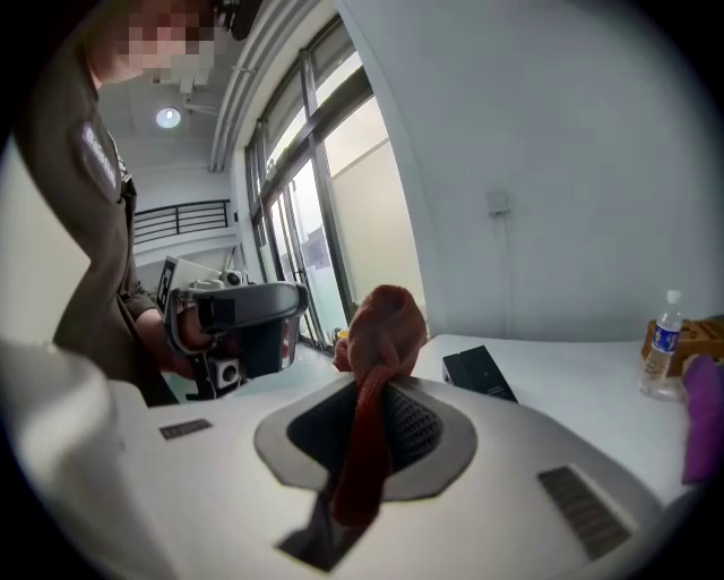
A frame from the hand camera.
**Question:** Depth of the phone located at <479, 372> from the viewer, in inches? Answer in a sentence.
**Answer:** The range from the camera to the phone located at <479, 372> is 12 in.

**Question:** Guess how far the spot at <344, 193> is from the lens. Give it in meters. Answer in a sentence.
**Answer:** From where the picture was taken, the spot at <344, 193> is about 1.38 m away.

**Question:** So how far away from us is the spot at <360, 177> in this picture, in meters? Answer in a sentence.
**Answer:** The range from the camera to the spot at <360, 177> is 1.23 m.

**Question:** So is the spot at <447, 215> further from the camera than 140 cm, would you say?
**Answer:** no

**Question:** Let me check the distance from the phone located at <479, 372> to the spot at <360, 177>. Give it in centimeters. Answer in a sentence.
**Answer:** The distance separating the phone located at <479, 372> and the spot at <360, 177> is roughly 145 cm.

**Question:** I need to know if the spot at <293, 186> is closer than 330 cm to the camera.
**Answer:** yes

